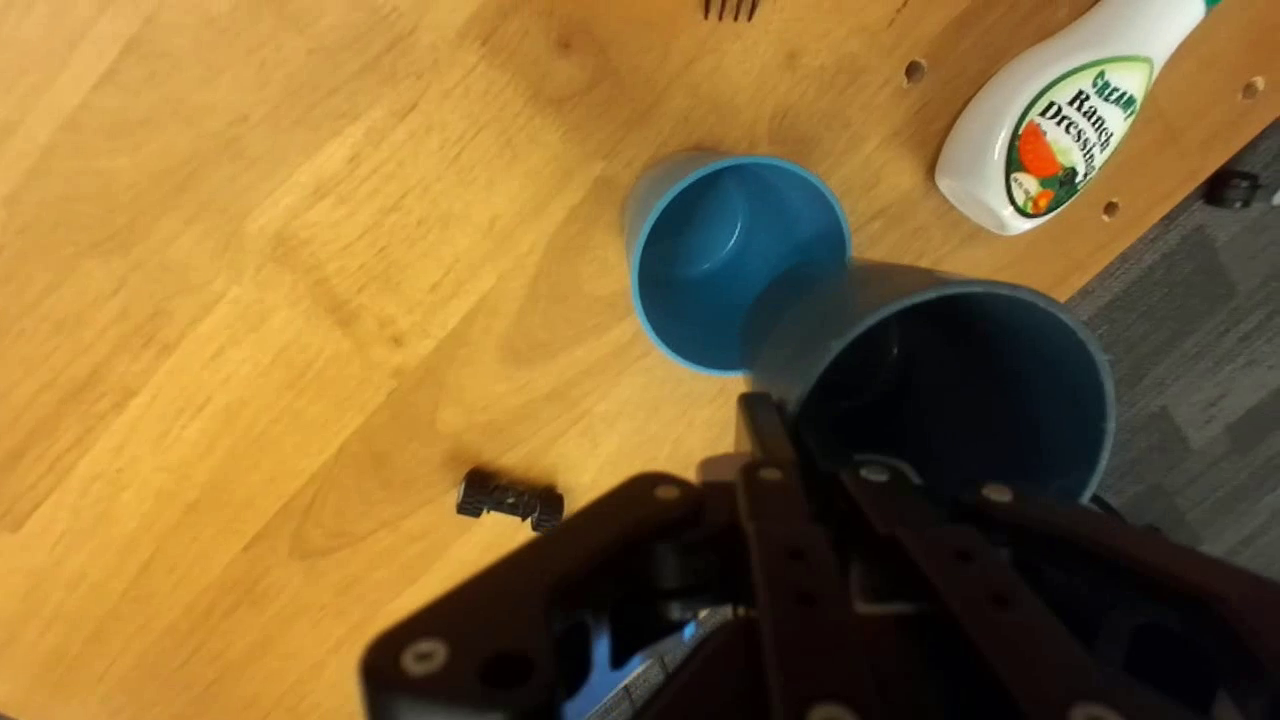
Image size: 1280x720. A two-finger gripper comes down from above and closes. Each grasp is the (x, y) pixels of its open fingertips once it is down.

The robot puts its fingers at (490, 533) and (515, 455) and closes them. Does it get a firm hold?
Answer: Yes

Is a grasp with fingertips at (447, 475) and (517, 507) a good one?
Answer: No

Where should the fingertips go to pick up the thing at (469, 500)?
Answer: [[500, 525], [522, 466]]

